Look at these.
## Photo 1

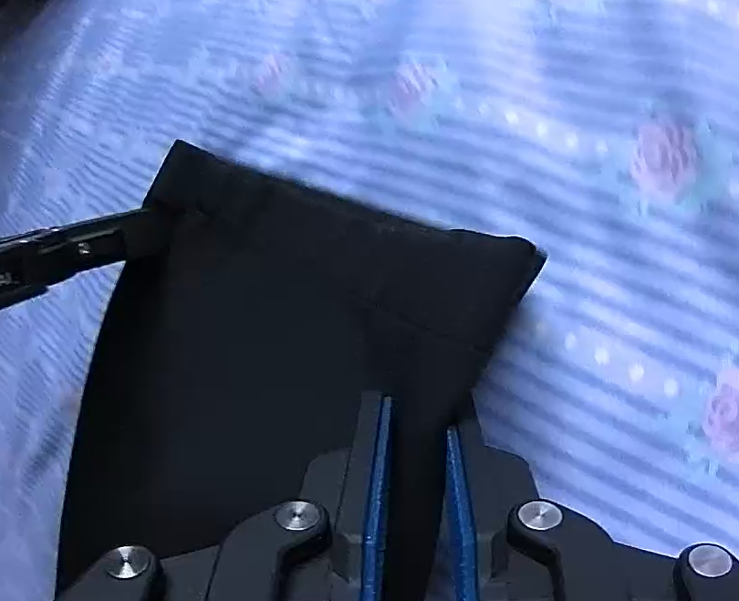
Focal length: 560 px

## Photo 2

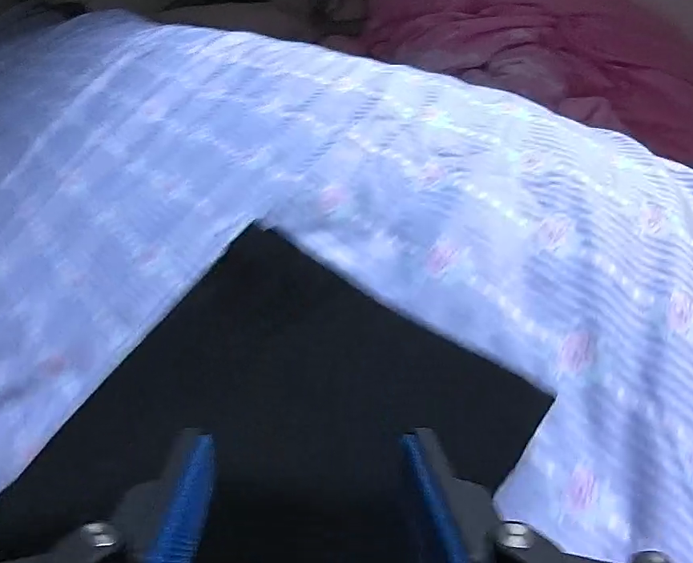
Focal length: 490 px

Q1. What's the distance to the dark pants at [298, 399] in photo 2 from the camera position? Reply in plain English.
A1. Depth: 23.4 cm.

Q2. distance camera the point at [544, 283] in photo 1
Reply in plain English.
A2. 15.1 cm from the camera.

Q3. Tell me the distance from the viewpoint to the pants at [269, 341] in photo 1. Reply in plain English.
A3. About 18.1 cm.

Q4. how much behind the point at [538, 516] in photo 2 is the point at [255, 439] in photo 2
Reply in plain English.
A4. That's about 4.3 cm.

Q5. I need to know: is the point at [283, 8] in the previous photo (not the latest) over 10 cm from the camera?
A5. yes

